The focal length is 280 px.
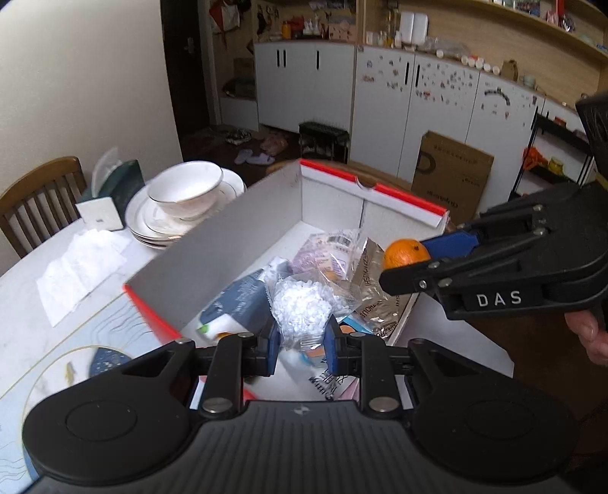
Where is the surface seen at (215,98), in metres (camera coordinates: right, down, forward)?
(-0.939, -1.698, 2.690)

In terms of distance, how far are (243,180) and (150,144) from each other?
98.2 centimetres

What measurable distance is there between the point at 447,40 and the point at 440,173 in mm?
915

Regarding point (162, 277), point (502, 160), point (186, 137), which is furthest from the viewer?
point (186, 137)

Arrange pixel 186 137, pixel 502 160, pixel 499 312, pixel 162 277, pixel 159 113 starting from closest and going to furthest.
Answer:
pixel 499 312 → pixel 162 277 → pixel 159 113 → pixel 502 160 → pixel 186 137

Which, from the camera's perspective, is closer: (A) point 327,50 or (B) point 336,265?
(B) point 336,265

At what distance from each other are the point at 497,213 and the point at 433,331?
7.46 inches

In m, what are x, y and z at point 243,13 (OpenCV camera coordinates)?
(-0.573, -2.369, 2.022)

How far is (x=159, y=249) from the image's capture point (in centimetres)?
41.3

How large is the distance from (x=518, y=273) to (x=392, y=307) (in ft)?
0.645

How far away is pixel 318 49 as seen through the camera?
5.553 ft

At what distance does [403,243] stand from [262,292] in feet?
0.470

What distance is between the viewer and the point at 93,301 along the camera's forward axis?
0.334 m

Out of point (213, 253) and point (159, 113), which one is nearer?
point (213, 253)

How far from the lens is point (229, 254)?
33.8 centimetres

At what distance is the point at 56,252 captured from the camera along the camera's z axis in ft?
1.326

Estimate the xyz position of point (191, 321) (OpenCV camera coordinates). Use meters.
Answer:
(-0.131, 0.082, 0.317)

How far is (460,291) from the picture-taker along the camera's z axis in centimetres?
10.5

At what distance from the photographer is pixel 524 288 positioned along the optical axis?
8.0 cm

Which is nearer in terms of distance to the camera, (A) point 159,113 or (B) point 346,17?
(A) point 159,113

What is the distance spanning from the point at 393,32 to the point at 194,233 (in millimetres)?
2110

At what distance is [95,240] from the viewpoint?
418 millimetres

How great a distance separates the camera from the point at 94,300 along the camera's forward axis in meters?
0.335
